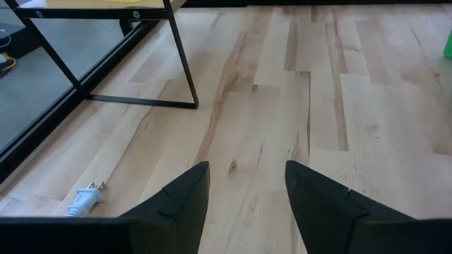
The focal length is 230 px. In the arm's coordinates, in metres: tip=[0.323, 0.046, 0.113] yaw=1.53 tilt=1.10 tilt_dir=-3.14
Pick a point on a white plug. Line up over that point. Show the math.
White plug: pixel (90, 197)
Where the gripper would land: (254, 248)
Error right in the picture ≈ -0.165 m
Error up in the picture ≈ 0.048 m
Picture right, in the arm's axes = (cos(yaw), sin(yaw)) = (cos(1.53), sin(1.53)) = (0.041, 0.999)
Picture up, in the arm's axes = (-sin(yaw), cos(yaw)) = (-0.999, 0.041)
Move = error right · picture right + error up · picture up = -0.165 · (0.041, 0.999) + 0.048 · (-0.999, 0.041) = (-0.055, -0.163) m
Target = tip + move = (0.323, 0.046) + (-0.055, -0.163) = (0.268, -0.117) m
Distance to move = √((-0.055)² + (-0.163)²) = 0.172 m
Lined up before moving (within 0.02 m)? 0.172 ≥ 0.02, so no
